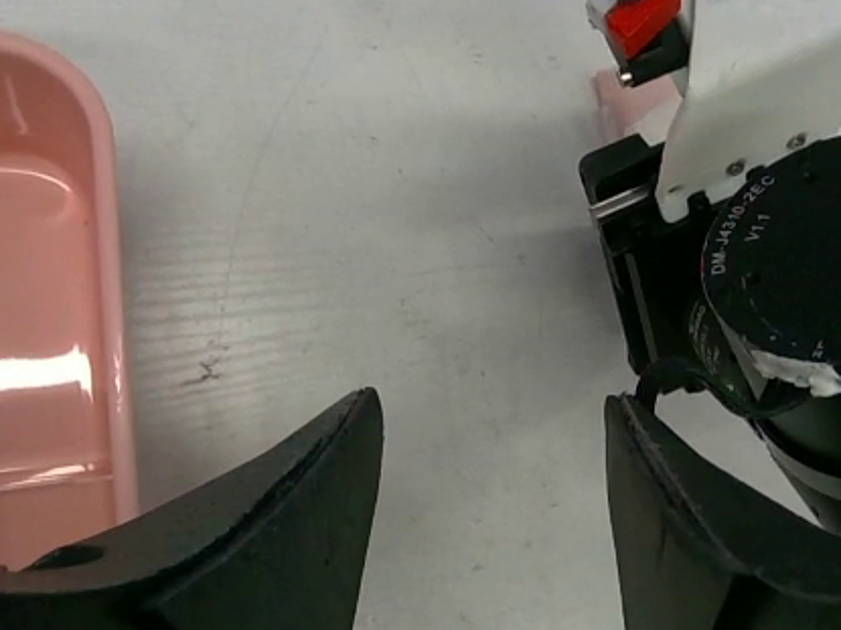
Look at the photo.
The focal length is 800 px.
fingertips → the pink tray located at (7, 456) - 8 in.
